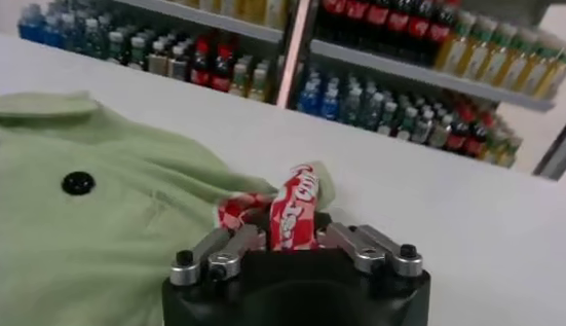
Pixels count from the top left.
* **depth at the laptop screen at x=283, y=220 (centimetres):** Not in this picture
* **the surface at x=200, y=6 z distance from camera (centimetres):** 111.5
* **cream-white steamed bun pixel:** Not in view
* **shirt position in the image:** x=78, y=232
